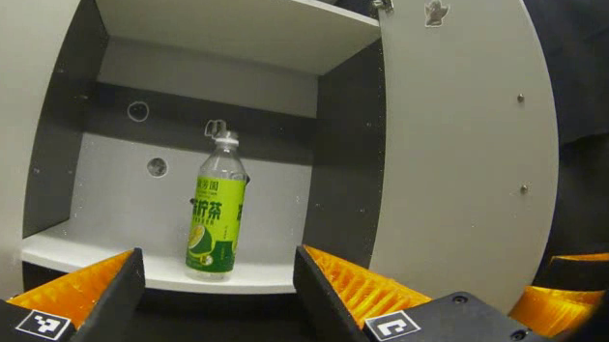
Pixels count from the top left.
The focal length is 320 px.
depth at the bottle located at (217, 207) (centimeters): 33.6
depth to the cabinet located at (233, 16) (centimeters): 41.7
the point at (58, 205) camera depth (centimeters): 38.0
larger camera distance the point at (226, 185) or the point at (240, 72): point at (240, 72)
est. distance the cabinet located at (233, 16) to the point at (226, 185) (centimeters): 30.6
closer one (the point at (147, 305), the point at (86, 21)): point at (86, 21)
